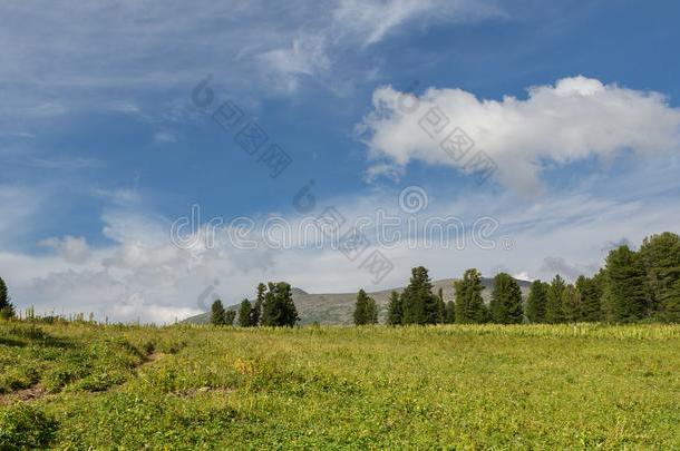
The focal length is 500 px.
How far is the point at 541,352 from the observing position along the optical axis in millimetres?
39625

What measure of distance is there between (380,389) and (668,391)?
14.7 metres

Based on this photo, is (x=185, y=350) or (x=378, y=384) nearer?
(x=378, y=384)

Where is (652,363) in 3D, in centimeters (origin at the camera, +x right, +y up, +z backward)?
(2067, -914, -3331)

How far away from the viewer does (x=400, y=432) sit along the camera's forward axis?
15227 mm

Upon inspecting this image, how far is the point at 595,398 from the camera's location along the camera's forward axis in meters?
21.8

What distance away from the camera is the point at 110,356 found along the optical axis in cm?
2619

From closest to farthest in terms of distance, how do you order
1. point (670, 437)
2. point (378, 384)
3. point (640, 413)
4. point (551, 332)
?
1. point (670, 437)
2. point (640, 413)
3. point (378, 384)
4. point (551, 332)

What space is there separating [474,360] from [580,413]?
16296mm

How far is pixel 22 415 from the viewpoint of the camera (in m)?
13.9

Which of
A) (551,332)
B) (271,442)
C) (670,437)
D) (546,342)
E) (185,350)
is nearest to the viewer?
(271,442)

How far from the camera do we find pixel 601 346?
1715 inches

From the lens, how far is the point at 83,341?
30938 millimetres

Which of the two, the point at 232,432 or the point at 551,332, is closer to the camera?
the point at 232,432

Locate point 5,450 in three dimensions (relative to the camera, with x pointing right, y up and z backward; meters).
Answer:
(-7.97, -5.36, -12.00)

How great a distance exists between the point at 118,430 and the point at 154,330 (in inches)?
1536

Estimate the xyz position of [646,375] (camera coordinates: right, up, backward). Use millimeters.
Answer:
(18392, -9045, -30297)

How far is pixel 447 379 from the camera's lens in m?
25.6

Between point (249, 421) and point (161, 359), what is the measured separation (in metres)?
15.8

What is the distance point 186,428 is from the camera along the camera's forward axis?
1454 centimetres

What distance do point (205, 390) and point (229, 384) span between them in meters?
1.34

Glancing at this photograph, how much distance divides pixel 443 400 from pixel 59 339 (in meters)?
24.3

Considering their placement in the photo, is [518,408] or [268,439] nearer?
[268,439]
